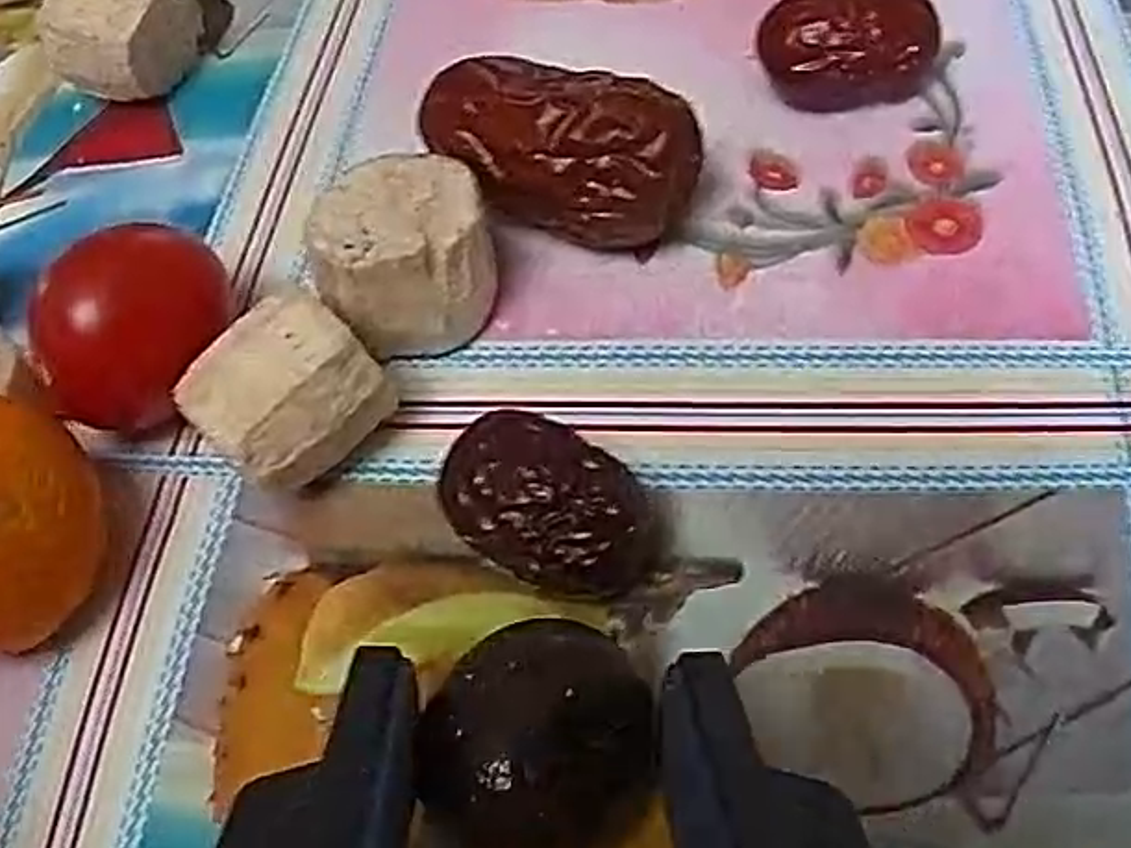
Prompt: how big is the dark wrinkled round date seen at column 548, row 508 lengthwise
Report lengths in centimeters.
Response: 2.8 cm

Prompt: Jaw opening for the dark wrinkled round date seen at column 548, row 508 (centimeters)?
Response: 1.8 cm

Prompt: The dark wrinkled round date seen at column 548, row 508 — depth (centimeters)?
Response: 13.3 cm

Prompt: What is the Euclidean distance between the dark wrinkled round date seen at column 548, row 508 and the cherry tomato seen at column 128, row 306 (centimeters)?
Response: 6.6 cm

